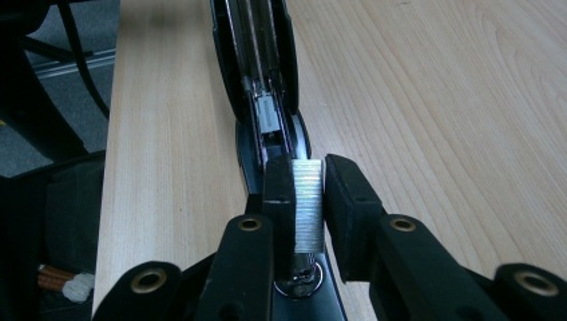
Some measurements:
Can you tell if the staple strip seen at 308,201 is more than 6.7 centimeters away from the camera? yes
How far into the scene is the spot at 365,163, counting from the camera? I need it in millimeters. 213 millimeters
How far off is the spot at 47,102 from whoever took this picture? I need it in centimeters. 37.7 centimeters
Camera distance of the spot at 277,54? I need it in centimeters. 18.6 centimeters
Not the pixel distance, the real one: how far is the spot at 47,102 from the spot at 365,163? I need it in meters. 0.412 meters
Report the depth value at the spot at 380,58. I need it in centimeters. 26.3 centimeters
